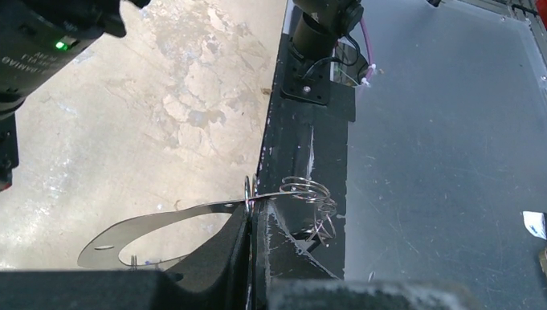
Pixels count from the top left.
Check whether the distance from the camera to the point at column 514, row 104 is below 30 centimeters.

No.

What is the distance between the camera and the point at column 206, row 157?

~41.3 centimeters.

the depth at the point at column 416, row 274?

~40.1 centimeters.

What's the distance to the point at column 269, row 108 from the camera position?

~47.0 centimeters.

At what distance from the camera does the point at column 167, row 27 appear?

~49.4 centimeters.

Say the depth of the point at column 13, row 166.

~21.0 centimeters.

